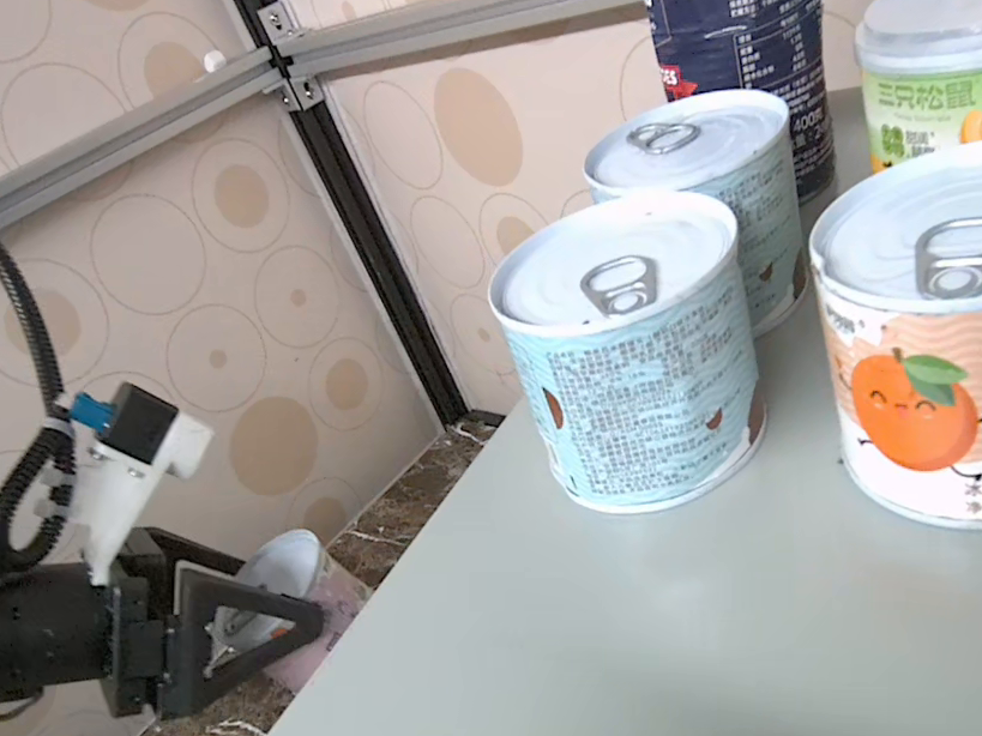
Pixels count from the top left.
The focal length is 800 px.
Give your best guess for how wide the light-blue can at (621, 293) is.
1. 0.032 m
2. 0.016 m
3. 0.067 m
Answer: 3
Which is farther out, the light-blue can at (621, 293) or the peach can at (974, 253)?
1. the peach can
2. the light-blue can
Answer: 2
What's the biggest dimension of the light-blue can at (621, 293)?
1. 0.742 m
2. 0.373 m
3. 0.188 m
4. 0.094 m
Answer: 4
